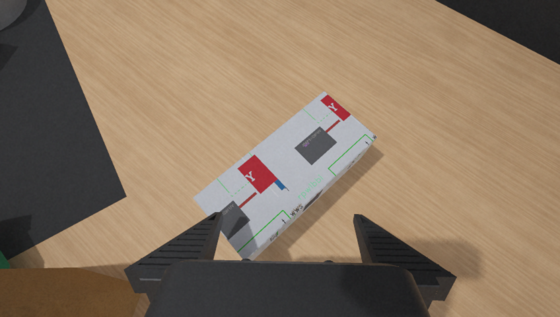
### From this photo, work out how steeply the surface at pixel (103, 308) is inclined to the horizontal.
90 deg

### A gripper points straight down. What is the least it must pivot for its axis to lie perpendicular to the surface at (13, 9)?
90 deg

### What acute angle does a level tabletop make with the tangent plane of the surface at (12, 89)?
0 deg

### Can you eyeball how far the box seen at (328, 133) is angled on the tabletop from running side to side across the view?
43 deg

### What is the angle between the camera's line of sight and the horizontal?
69 deg

